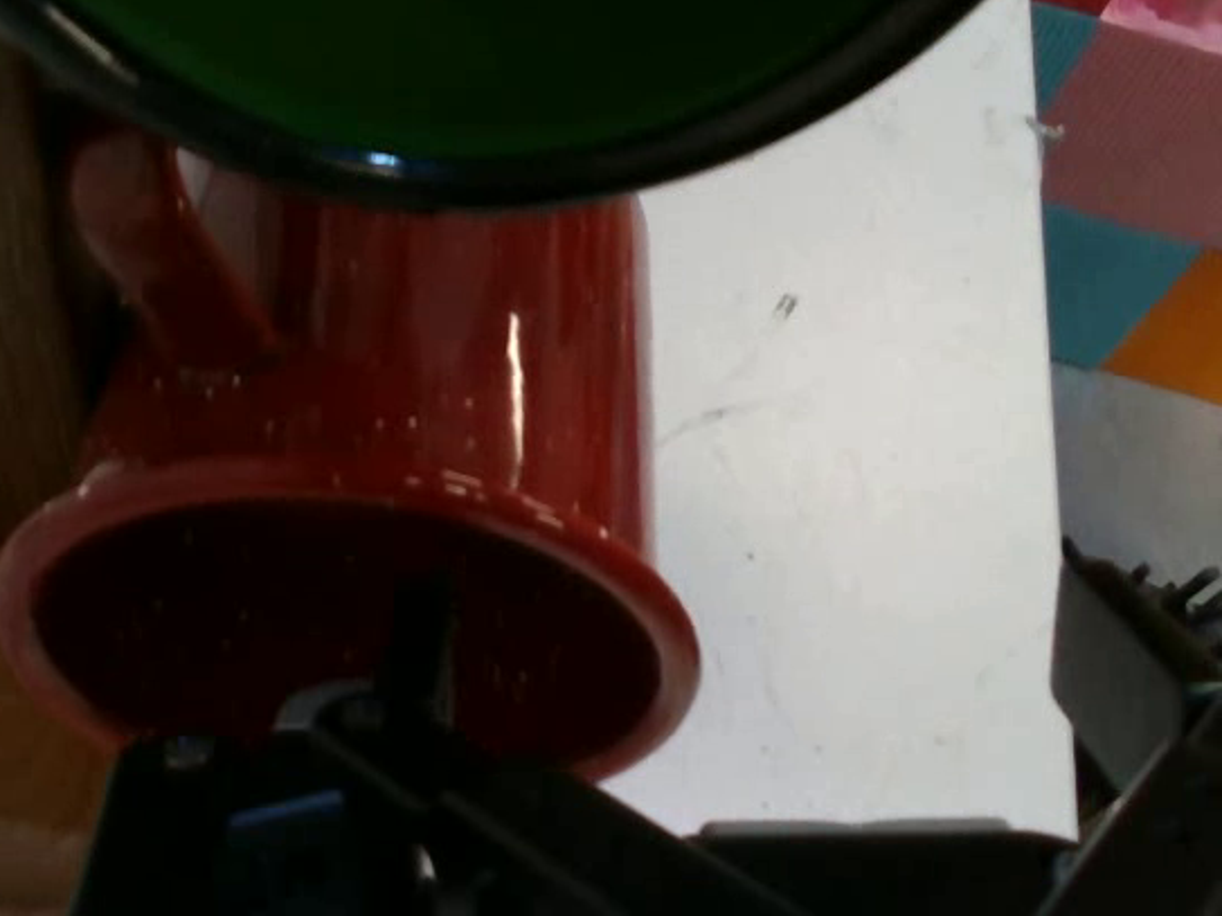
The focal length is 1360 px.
Is more or less of the red mug found on the photo's left half than on its right half?
(A) more
(B) less
Answer:
A
If you listed the objects in the order a Hebrew reader scans a line, which comes last, the red mug or the handle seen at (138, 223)?
(A) the handle
(B) the red mug
Answer:
A
After a left-right mirror of this image, would the handle sit in the left or right half?
(A) left
(B) right
Answer:
B
